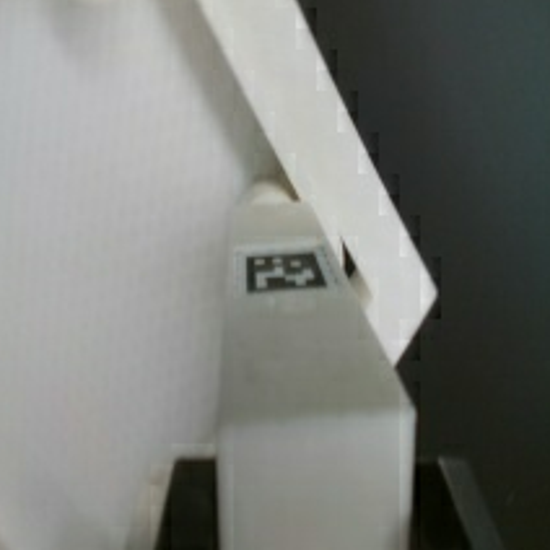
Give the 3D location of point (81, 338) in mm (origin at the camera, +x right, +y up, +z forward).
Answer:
(-90, -17, 193)

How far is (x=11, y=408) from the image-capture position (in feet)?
0.64

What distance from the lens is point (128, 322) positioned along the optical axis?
0.635 ft

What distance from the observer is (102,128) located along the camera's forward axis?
0.593ft

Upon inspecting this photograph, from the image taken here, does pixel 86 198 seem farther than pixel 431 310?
No

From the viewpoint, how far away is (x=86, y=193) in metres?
0.18

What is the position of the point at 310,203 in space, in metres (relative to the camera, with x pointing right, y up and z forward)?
(0.015, 0.017, 0.169)

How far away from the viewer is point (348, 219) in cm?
17.0

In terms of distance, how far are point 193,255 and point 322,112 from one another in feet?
0.23

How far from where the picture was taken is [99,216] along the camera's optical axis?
0.19 m

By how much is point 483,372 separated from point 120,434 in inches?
7.27

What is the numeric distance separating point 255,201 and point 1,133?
0.364 feet

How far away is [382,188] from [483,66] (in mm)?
67

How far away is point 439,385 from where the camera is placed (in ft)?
0.70

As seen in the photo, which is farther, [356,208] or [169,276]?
[169,276]

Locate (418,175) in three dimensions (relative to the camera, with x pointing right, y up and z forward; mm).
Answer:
(69, 27, 197)

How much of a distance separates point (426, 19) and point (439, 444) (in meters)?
0.12

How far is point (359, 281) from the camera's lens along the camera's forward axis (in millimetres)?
182

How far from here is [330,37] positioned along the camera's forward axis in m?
0.18

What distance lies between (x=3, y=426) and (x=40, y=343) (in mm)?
31

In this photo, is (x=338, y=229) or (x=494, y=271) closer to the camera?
(x=338, y=229)
